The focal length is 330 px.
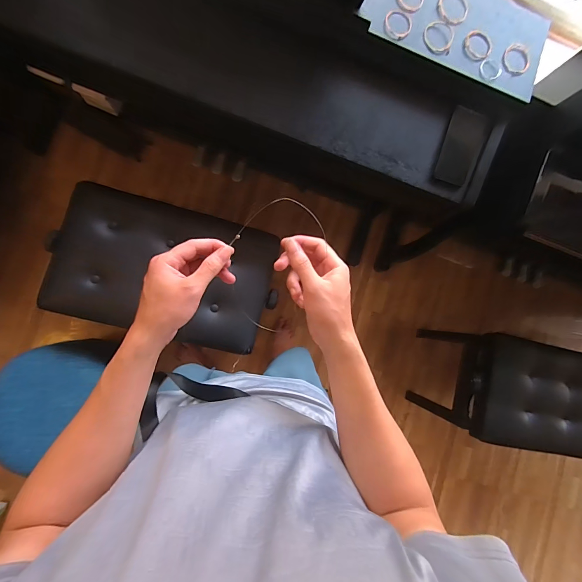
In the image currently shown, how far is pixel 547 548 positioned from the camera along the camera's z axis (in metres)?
1.812

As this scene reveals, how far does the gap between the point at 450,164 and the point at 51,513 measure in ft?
2.930

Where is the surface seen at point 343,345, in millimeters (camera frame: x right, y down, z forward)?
(60, 62, 375)

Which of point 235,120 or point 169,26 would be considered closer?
point 169,26

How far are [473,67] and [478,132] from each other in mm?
129

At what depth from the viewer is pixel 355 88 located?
693mm

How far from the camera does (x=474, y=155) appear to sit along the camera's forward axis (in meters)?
0.751

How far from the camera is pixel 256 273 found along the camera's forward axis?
3.047ft

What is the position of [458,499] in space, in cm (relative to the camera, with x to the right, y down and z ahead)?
(84.2, 105.0, 165.9)

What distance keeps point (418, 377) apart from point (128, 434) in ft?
4.940

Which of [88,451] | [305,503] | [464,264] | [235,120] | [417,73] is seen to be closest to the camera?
[305,503]

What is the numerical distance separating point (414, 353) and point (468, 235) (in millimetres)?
624

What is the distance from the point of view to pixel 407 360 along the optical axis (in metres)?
1.614

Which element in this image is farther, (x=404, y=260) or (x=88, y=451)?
(x=404, y=260)

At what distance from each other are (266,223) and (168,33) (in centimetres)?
76.9

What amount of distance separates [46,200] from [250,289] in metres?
1.104

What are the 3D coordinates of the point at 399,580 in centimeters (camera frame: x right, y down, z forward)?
(6.9, 18.5, 21.0)

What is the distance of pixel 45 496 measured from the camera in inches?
12.86

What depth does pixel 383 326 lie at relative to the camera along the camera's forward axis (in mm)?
1620

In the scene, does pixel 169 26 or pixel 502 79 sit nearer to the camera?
pixel 502 79

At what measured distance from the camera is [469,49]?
69.0cm

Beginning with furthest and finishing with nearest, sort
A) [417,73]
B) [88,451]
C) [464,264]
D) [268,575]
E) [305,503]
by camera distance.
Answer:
[464,264], [417,73], [88,451], [305,503], [268,575]

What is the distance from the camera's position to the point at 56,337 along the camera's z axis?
1.474 meters
